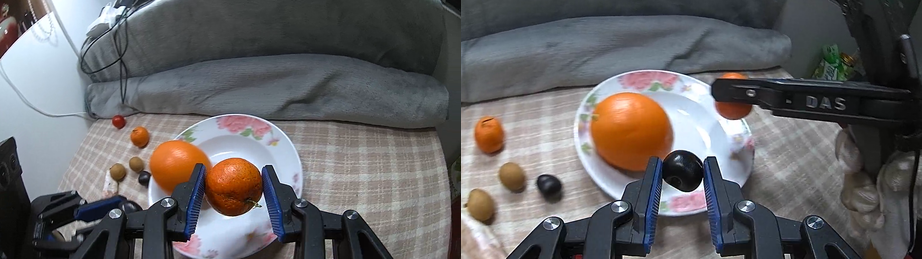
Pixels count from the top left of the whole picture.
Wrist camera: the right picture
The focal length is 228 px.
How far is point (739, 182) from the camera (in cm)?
19.0
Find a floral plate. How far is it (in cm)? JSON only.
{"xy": [724, 135], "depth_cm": 24.9}
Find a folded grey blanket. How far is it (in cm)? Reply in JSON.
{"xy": [599, 0], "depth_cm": 26.2}
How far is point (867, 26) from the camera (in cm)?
9.4
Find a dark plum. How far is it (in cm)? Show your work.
Position in the image: (683, 168)
Opposite edges: (673, 187), (692, 153)
Span in the image = sqrt((692 - 673)^2 + (187 - 153)^2) = 39 px
Real span: about 2.2 cm
Distance = focal length * real span / span in the image = 228 * 2.2 / 39 = 12.9 cm
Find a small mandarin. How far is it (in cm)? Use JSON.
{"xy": [488, 135], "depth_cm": 15.7}
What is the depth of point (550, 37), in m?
0.230
